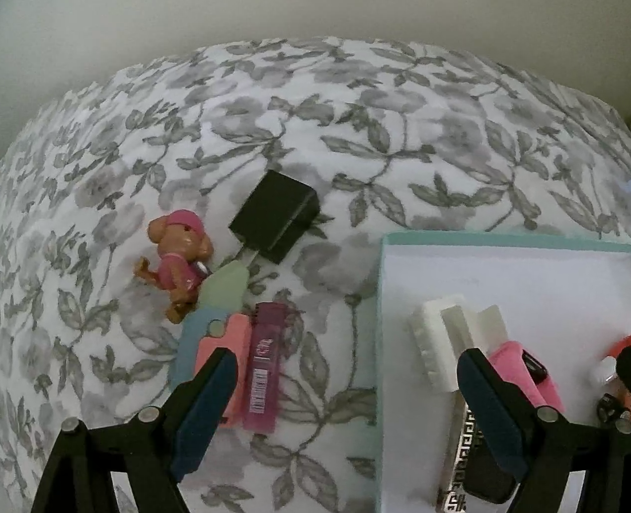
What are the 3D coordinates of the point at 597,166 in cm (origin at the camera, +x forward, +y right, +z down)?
(21.6, 30.4, -10.6)

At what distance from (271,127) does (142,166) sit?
135mm

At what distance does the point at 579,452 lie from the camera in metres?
0.042

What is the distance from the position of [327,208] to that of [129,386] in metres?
0.194

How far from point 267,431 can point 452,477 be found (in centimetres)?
10.6

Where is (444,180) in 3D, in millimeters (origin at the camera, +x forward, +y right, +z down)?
(217, 99, -60)

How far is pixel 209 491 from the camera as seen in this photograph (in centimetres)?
14.1

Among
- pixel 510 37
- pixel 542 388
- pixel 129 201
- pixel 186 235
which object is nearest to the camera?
pixel 542 388

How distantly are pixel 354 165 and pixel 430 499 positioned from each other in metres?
0.238

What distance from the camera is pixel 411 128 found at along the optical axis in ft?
0.788

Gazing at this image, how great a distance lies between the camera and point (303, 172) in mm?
232

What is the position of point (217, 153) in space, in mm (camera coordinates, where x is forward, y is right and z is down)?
(252, -88, -91)

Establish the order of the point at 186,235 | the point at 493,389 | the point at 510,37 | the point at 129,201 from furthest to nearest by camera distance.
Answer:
the point at 510,37 > the point at 129,201 > the point at 186,235 > the point at 493,389

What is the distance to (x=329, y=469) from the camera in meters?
0.144

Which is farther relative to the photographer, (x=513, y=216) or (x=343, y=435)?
(x=513, y=216)

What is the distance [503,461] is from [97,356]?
25.7cm

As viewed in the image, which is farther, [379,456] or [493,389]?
[379,456]

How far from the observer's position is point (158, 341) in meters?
0.186

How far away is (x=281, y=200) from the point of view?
19.2cm

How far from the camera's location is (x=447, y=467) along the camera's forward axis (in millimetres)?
129

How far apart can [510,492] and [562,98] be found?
44.8 cm

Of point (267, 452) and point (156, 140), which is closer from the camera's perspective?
point (267, 452)

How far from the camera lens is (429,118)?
248mm
